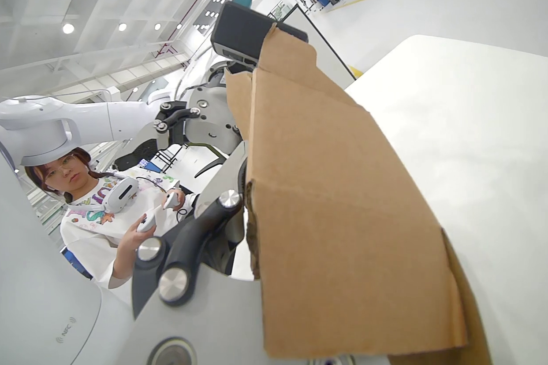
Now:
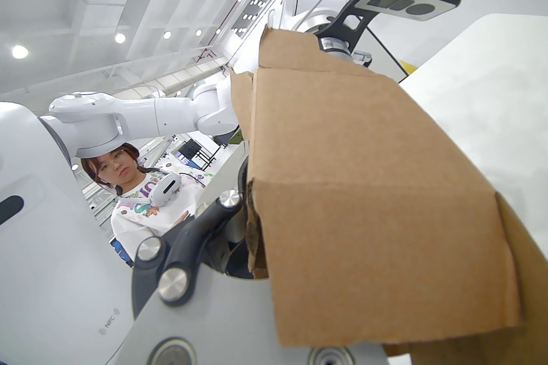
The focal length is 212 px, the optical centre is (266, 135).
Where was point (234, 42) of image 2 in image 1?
[196, 39]
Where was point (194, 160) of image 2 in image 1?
[153, 161]
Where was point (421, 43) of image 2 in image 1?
[371, 51]
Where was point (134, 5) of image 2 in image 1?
out of view
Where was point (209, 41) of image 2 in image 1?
[169, 36]
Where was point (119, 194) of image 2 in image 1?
[68, 201]
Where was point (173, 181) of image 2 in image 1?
[130, 185]
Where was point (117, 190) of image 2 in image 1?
[66, 198]
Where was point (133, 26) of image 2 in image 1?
[84, 16]
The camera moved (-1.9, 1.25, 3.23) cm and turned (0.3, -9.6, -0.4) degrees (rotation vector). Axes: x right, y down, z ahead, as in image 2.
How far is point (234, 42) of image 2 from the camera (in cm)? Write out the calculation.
Match in image 1: (196, 39)
Lens distortion: small
With the camera's turn undone = (196, 39) rotated by (-0.3, 9.6, 0.4) degrees = (234, 44)
Parallax in y = 44 - 42 = 2 px, too small to triangulate
Depth ≈ 611.6 cm
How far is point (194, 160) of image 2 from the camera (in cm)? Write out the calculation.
Match in image 1: (153, 161)
Lens distortion: small
With the camera's turn undone = (153, 161) rotated by (-0.3, 9.6, 0.4) degrees = (195, 160)
Parallax in x = 195 - 194 = 1 px, too small to triangulate
Depth ≈ 483.7 cm
